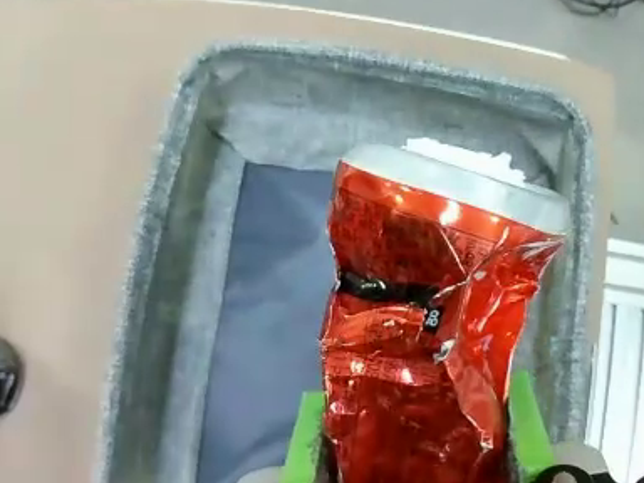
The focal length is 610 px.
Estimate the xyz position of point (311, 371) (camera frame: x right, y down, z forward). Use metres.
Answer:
(-0.007, 0.075, 0.346)

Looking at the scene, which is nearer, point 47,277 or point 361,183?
point 361,183

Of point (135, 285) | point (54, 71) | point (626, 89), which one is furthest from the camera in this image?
point (626, 89)

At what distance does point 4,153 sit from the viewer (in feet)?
1.321

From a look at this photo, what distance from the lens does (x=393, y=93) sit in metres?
0.329

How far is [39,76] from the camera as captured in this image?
418mm

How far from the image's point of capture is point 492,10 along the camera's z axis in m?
1.395

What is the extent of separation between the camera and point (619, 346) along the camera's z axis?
472 millimetres

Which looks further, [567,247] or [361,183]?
[567,247]

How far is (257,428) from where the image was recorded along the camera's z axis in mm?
339

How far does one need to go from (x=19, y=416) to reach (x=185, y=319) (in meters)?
0.136

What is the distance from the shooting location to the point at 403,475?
125 mm

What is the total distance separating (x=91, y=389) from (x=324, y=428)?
277mm

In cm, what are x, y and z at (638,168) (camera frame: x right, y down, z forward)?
(71.9, -17.3, 125.4)

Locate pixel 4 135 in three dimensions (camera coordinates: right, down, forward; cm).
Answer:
(-23.8, -7.9, 40.7)

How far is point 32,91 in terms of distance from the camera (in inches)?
16.34

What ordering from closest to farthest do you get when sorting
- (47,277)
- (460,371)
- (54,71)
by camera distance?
(460,371), (47,277), (54,71)

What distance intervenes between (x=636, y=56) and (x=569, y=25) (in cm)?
18.8

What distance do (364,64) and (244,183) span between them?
11.0 cm

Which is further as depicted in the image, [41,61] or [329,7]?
[329,7]

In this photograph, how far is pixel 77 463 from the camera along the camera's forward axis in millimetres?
344

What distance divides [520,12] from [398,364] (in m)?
1.477

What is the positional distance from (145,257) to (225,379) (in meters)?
0.097
